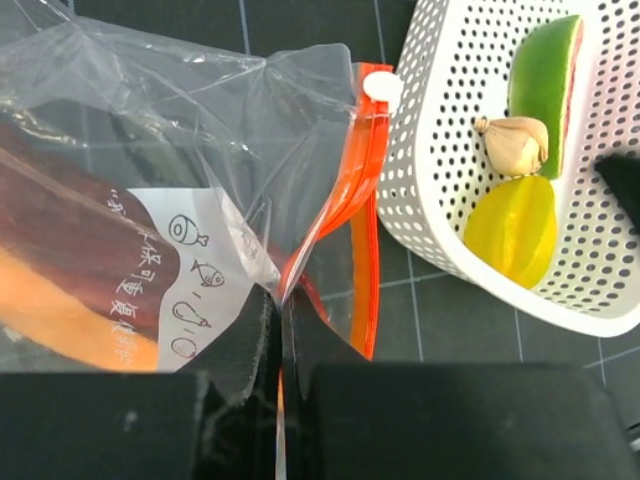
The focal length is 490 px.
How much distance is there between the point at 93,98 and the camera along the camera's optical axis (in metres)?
0.26

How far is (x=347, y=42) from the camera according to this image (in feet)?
1.15

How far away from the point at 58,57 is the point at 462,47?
0.30 m

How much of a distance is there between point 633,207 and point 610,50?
0.35 meters

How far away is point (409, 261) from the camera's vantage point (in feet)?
1.19

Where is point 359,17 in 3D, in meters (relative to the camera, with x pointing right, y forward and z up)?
(0.028, 0.355, 0.162)

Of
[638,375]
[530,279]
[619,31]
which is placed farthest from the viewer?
[638,375]

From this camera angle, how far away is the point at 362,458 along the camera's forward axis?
3.1cm

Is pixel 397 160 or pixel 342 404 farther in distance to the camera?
pixel 397 160

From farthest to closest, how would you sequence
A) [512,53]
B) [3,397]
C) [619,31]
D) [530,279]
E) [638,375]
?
[638,375] > [619,31] > [512,53] > [530,279] > [3,397]

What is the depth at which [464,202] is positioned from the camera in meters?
0.39

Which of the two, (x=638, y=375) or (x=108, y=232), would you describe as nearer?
(x=108, y=232)

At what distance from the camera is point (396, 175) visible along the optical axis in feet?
0.97

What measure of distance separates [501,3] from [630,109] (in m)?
0.14

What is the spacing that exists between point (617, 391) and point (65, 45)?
534 mm

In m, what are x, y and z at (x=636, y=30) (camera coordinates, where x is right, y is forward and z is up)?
(0.284, 0.448, 0.188)

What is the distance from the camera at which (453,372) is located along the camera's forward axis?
3.5 cm

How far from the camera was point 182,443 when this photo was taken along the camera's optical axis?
1.23 inches

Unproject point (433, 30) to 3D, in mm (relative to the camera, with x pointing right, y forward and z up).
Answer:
(70, 303, 130)

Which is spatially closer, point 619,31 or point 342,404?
point 342,404

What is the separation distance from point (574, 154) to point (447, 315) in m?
0.20

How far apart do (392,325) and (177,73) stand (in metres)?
0.22

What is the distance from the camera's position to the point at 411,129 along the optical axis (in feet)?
0.94
